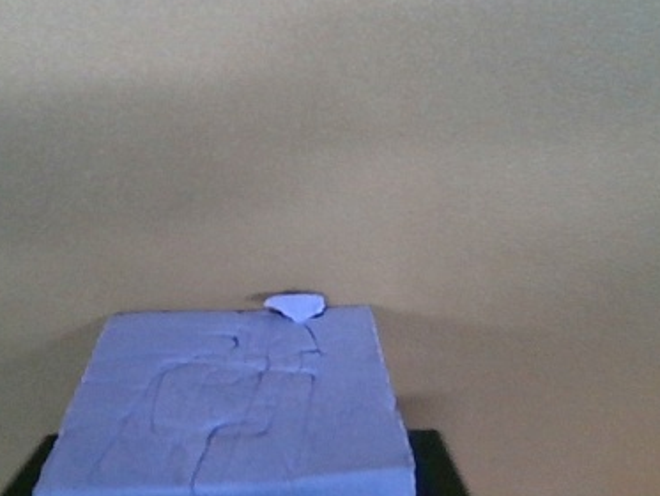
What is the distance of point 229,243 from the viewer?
157mm

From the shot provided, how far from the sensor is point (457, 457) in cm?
18.2

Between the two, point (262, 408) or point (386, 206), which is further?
point (386, 206)

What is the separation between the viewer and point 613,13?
14.2cm

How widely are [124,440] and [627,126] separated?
0.122 meters

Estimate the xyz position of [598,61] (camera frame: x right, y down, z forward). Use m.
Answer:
(0.057, -0.040, 0.146)

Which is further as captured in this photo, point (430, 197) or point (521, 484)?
point (521, 484)

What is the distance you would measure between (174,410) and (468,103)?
87 mm

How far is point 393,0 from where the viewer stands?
0.139 meters

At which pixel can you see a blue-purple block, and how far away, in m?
(225, 466), 0.116 m

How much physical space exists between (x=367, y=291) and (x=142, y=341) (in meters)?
0.053

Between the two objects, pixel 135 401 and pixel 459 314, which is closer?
pixel 135 401

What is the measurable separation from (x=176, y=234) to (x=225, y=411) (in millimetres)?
46

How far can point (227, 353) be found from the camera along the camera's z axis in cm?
14.8

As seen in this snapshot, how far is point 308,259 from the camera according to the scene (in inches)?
6.28

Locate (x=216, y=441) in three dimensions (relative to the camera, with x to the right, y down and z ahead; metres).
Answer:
(-0.020, 0.034, 0.121)

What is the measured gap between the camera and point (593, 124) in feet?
0.495

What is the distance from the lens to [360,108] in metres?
0.147
